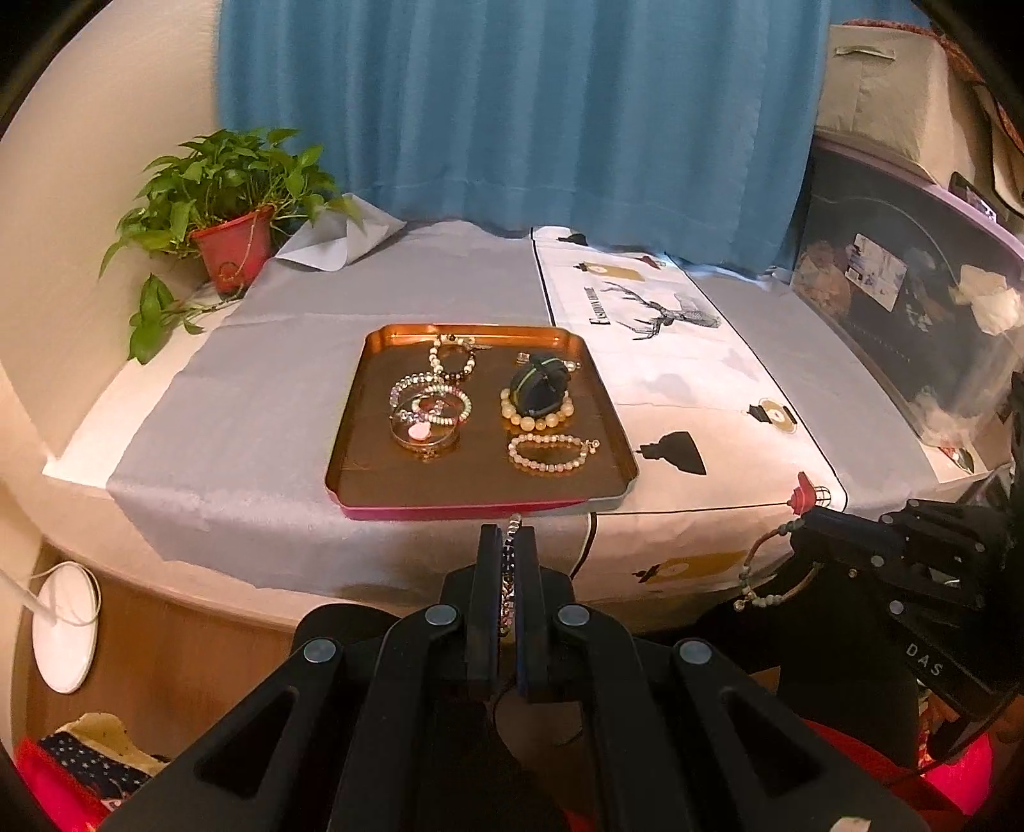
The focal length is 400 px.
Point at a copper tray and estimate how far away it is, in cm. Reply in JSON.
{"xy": [461, 474], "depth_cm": 31.7}
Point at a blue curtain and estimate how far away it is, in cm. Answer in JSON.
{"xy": [512, 109], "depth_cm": 53.9}
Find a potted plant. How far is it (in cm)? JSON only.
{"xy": [231, 237], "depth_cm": 44.4}
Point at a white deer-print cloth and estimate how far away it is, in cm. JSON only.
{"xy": [672, 359], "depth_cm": 46.8}
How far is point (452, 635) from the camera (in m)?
0.08
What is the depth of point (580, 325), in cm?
50.3
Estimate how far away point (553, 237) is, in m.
0.78
